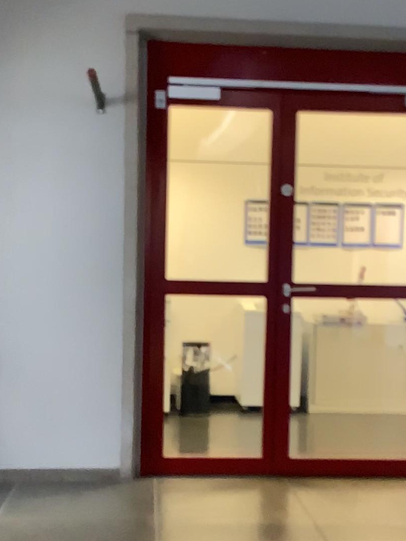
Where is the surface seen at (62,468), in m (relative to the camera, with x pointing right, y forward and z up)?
(-0.75, 4.24, -1.07)

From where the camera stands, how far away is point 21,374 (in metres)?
4.23

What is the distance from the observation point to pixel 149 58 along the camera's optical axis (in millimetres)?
4304

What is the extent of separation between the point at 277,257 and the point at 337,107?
0.90 metres

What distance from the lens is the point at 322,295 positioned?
440cm

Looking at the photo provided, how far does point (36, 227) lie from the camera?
4242mm

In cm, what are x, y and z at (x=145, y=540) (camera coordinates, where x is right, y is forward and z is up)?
(-24, 325, -112)

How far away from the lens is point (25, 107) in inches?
167

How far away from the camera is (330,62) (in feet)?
14.5

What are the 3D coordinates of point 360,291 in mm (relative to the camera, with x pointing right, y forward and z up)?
(896, 4498, -122)

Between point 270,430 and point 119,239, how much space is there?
1.36 m

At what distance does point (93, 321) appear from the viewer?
4.26 metres

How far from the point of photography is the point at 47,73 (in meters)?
4.26

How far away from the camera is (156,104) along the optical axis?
4337 millimetres
